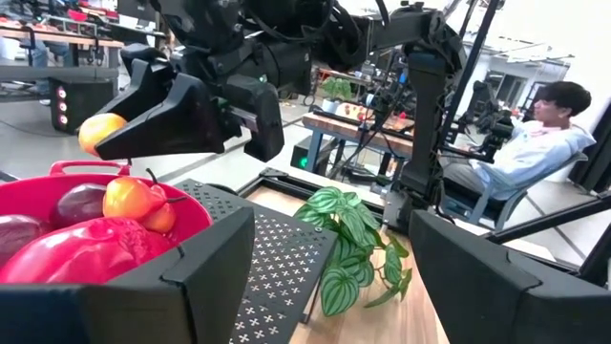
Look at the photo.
Prompt: how far away is the red oblong fruit @ (x=87, y=252) from the camera in this shot
Options: 14.4 cm | 22.3 cm
Response: 14.4 cm

Prompt: Is the seated person @ (x=535, y=143) less than 76 cm out from the lens?
Options: No | Yes
Response: No

Prompt: I'd like the distance from the camera to pixel (x=122, y=33).
Options: 355.7 cm | 201.1 cm
Response: 355.7 cm

Prompt: Depth of pixel (x=274, y=328) from the viewer?
Options: 23.4 cm | 12.5 cm | 6.7 cm
Response: 23.4 cm

Prompt: How much distance separates the camera from pixel (x=98, y=88)?
Options: 836.2 cm | 527.3 cm | 332.5 cm | 1326.1 cm
Response: 332.5 cm

Prompt: Is pixel (x=382, y=107) or is pixel (x=293, y=247) the farther one from the camera?
Options: pixel (x=382, y=107) | pixel (x=293, y=247)
Response: pixel (x=382, y=107)

Prompt: I'd like to know the distance between the seated person @ (x=535, y=143) and the red oblong fruit @ (x=87, y=252).
Options: 74.5 cm | 124.3 cm | 207.5 cm
Response: 207.5 cm

